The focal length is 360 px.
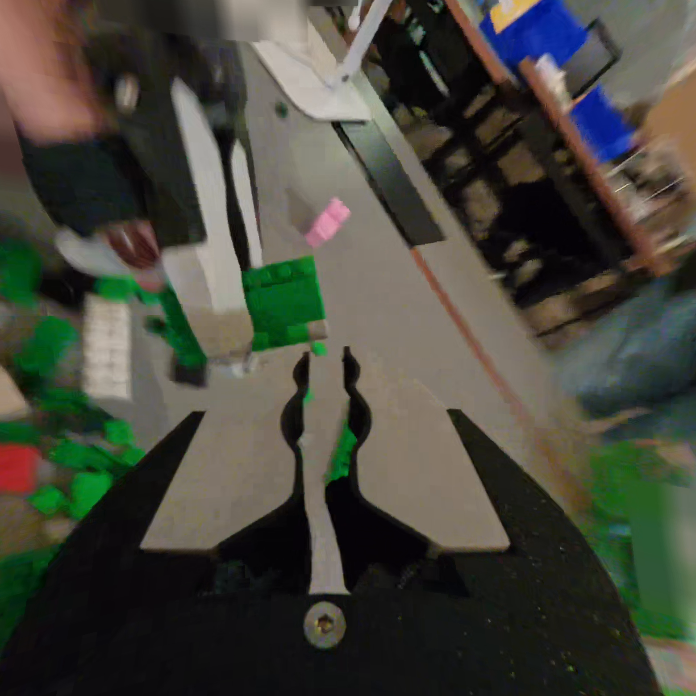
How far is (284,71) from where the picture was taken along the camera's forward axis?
39.1 cm

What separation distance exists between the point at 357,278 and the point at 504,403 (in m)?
0.207

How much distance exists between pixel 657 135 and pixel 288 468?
5.436ft

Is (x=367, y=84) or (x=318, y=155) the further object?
(x=367, y=84)

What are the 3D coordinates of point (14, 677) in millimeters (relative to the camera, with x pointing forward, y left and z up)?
(42, 45, -44)

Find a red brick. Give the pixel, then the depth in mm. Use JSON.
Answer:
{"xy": [4, 465], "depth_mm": 120}

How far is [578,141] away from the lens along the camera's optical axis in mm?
1304

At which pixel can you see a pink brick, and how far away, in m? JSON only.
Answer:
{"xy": [327, 222], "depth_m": 0.300}

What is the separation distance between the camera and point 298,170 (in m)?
0.336

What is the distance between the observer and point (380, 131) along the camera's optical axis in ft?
1.662

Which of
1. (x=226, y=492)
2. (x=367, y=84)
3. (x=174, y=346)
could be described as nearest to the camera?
(x=226, y=492)

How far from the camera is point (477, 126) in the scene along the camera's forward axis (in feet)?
5.763

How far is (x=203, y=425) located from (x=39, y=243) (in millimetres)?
149

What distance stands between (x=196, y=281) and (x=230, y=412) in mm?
46

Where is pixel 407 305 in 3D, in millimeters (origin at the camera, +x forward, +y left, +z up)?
(353, -56, 39)

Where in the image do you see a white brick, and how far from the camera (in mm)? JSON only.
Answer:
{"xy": [106, 352], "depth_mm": 160}

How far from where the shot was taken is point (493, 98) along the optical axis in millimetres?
1658

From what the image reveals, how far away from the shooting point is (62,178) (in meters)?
0.097

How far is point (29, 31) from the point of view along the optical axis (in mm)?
91

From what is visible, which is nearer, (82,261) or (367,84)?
(82,261)
